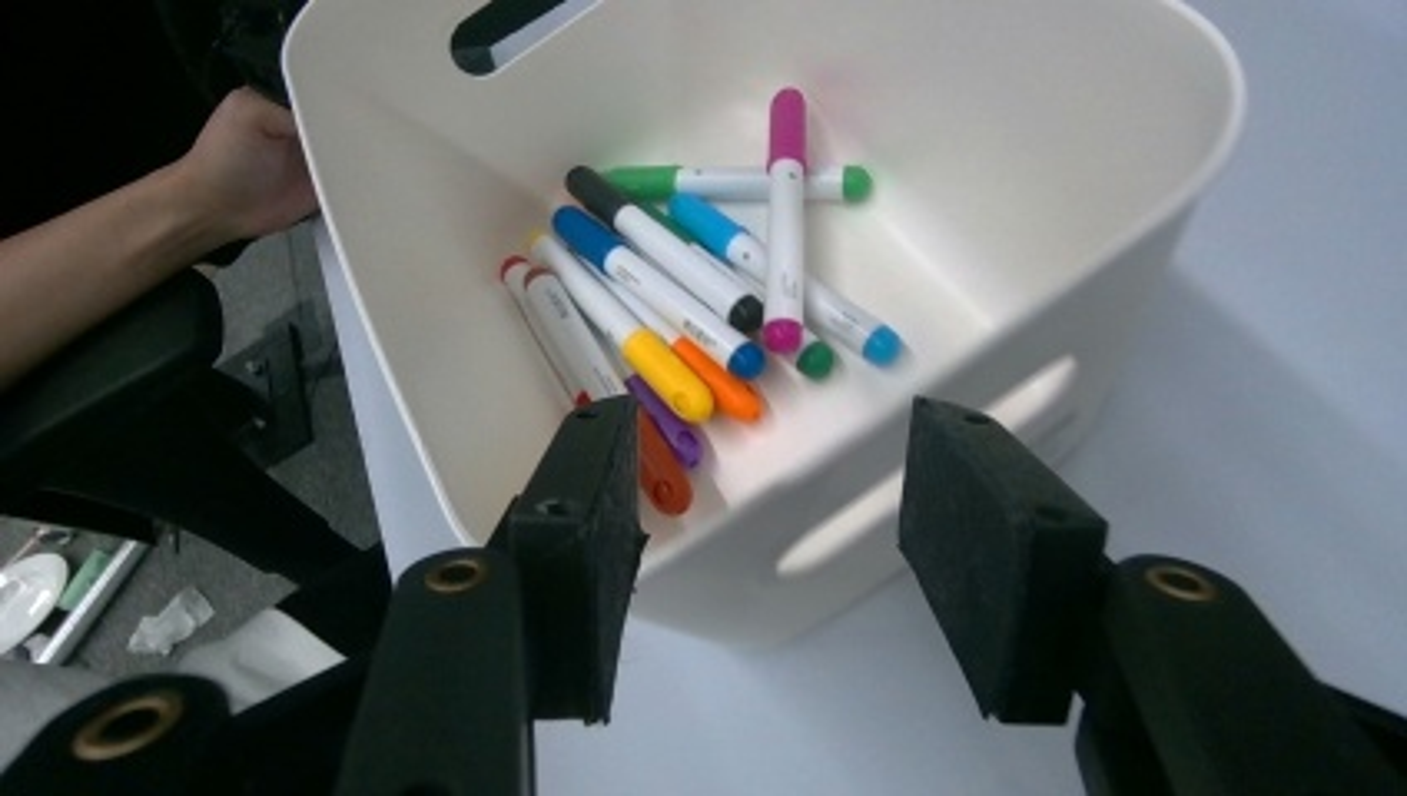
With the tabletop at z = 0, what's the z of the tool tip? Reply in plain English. I'd estimate 16.3 centimetres.
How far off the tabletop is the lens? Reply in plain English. It's 26.4 centimetres up.
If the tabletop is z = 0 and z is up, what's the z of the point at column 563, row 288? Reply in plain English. Its height is 2.5 centimetres.
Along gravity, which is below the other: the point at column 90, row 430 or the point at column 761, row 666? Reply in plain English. It's the point at column 761, row 666.
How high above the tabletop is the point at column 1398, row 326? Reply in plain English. It's 0.0 centimetres up.
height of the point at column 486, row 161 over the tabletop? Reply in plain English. Its height is 5.6 centimetres.
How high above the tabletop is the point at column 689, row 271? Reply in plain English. It's 2.6 centimetres up.
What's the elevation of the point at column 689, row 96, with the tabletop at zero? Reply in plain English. Its height is 2.7 centimetres.
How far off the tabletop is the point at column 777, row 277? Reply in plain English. Its height is 3.1 centimetres.
